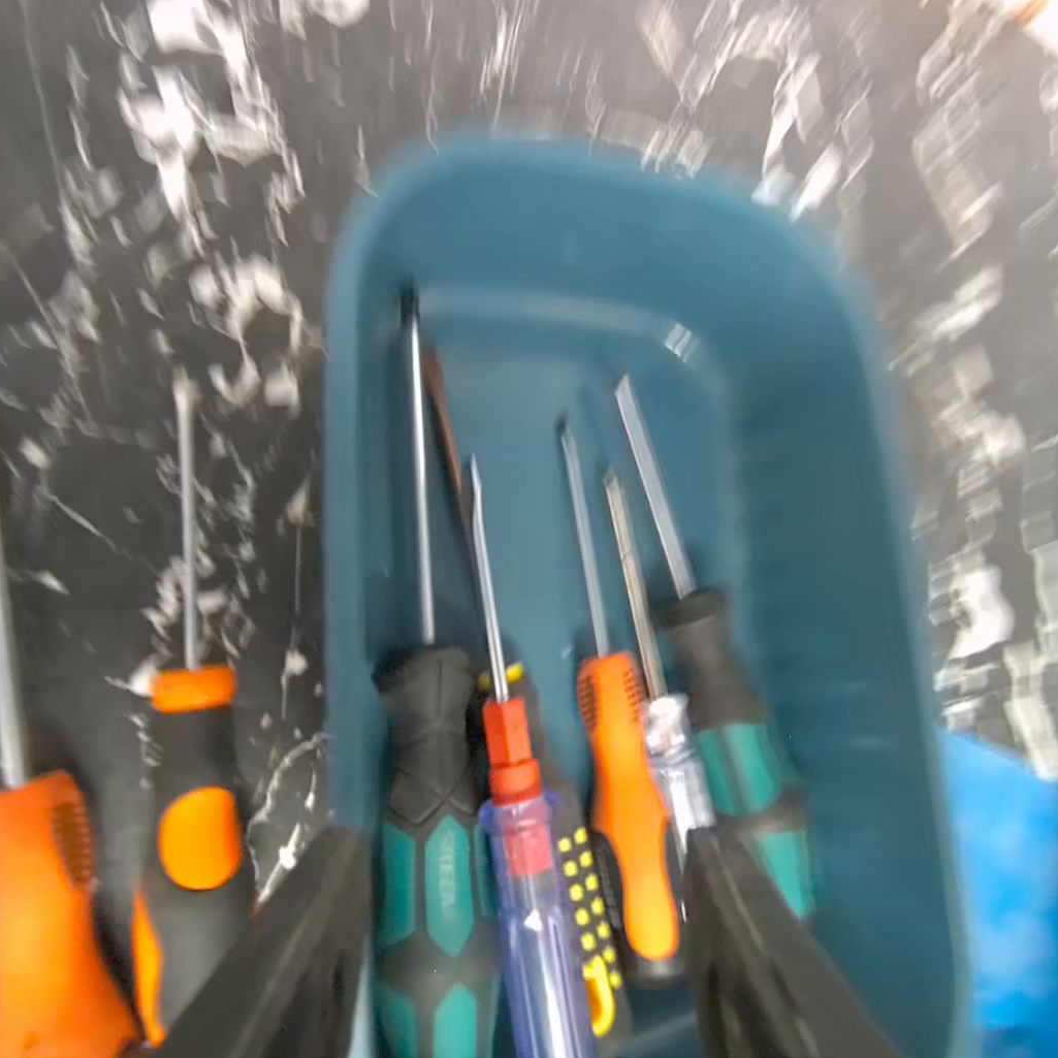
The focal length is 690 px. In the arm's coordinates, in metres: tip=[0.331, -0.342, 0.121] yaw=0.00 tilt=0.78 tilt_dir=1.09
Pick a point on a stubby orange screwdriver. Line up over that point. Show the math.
Stubby orange screwdriver: at (60, 1021)
Spot straight below the gripper: (384, 759)
Offset right in the image ≈ -0.064 m
Offset up in the image ≈ -0.042 m
Image right, in the arm's axes = (cos(yaw), sin(yaw)) = (cos(0.00), sin(0.00)) = (1.000, 0.000)
Image up, in the arm's axes = (-sin(yaw), cos(yaw)) = (0.000, 1.000)
Move = offset right · image right + offset up · image up = -0.064 · (1.000, 0.000) + (-0.042) · (0.000, 1.000) = (-0.064, -0.042) m
Target = tip + move = (0.331, -0.342) + (-0.064, -0.042) = (0.267, -0.384) m
Length of the move = √((-0.064)² + (-0.042)²) = 0.077 m
Lined up already (within 0.02 m)? 0.077 ≥ 0.02, so no
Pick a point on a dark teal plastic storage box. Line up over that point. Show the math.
Dark teal plastic storage box: at (583, 268)
Spot straight below the gripper: (384, 759)
Offset right in the image ≈ 0.058 m
Offset up in the image ≈ 0.137 m
Image right, in the arm's axes = (cos(yaw), sin(yaw)) = (cos(0.00), sin(0.00)) = (1.000, 0.000)
Image up, in the arm's axes = (-sin(yaw), cos(yaw)) = (0.000, 1.000)
Move = offset right · image right + offset up · image up = 0.058 · (1.000, 0.000) + 0.137 · (0.000, 1.000) = (0.058, 0.137) m
Target = tip + move = (0.331, -0.342) + (0.058, 0.137) = (0.389, -0.205) m
Length of the move = √(0.058² + 0.137²) = 0.149 m
Lined up already (within 0.02 m)? 0.149 ≥ 0.02, so no
